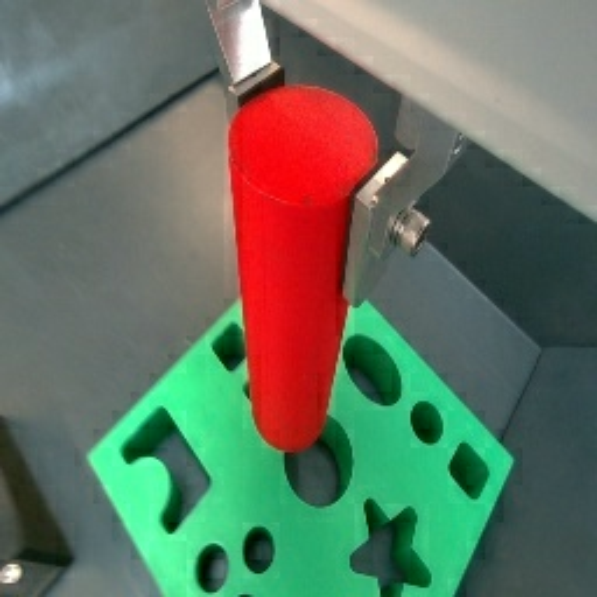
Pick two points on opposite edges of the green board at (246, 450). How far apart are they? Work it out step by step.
Physical size ≈ 31.2 cm
Opposite edges: (94, 450), (502, 450)
Size in pixels = 502 - 94 = 408 px
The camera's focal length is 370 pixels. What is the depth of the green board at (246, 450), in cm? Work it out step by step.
Distance from the camera = focal length · physical size / size in pixels = 370 · 31.2 / 408 = 28.3 cm
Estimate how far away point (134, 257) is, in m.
0.389
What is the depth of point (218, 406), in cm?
28.2
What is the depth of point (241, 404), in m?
0.284
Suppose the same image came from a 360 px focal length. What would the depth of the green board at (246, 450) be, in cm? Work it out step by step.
Distance from the camera = focal length · physical size / size in pixels = 360 · 31.2 / 408 = 27.5 cm
